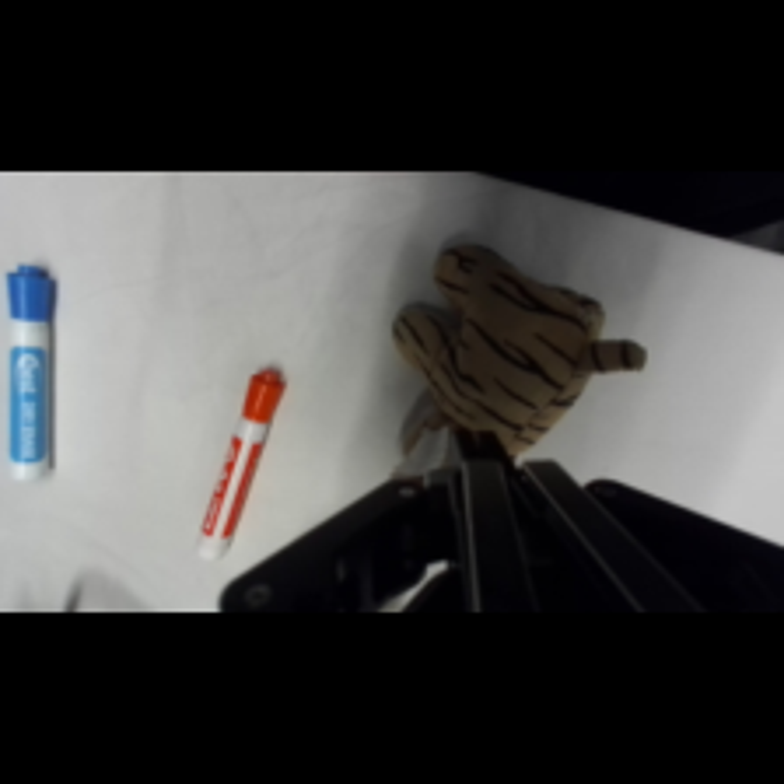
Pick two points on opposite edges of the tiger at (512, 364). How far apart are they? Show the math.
Physical size ≈ 9.6 cm
Edge pixels: (407, 312), (579, 398)
Apparent size = √((579 - 407)² + (398 - 312)²) = 192 px
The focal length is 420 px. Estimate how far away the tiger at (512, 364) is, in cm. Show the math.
Depth = focal length · physical size / apparent size = 420 · 9.6 / 192 = 21.0 cm
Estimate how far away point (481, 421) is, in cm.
20.0
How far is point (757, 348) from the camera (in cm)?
23.7
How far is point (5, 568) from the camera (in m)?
0.278
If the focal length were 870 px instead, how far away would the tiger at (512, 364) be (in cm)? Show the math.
Depth = focal length · physical size / apparent size = 870 · 9.6 / 192 = 43.5 cm
